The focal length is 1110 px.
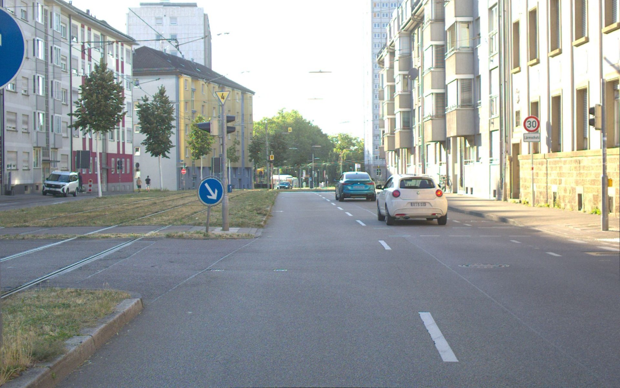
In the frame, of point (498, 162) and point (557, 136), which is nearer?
point (557, 136)

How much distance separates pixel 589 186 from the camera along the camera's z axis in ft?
113

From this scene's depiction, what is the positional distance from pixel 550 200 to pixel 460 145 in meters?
22.9

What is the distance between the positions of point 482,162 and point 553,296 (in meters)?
41.4

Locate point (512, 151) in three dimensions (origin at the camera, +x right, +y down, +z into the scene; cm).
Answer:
(858, -159, 4631)

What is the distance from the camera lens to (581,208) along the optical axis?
35.3 metres

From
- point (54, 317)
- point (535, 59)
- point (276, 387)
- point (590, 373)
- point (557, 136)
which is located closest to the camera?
point (276, 387)

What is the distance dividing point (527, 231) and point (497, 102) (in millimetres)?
22909

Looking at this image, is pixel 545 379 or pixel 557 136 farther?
pixel 557 136

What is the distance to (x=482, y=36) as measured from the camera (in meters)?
53.5

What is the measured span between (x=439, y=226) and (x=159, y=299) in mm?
17891

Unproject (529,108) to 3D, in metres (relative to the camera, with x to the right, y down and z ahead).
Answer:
(8.73, -3.18, 43.61)

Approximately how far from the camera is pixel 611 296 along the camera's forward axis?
43.9 feet

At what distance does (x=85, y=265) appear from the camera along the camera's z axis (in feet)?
55.7

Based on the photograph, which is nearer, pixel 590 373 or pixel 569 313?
pixel 590 373

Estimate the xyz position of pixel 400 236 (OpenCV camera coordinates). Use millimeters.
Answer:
(2128, 1052, 25497)

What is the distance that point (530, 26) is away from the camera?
42.6 m

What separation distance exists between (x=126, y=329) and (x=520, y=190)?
120 feet

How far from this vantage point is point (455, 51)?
206 feet

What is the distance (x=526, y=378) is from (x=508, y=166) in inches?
1568

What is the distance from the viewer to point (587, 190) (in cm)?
3443

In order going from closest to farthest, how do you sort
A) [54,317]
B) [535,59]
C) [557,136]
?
[54,317] < [557,136] < [535,59]

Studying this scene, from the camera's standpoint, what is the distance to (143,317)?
36.7 ft
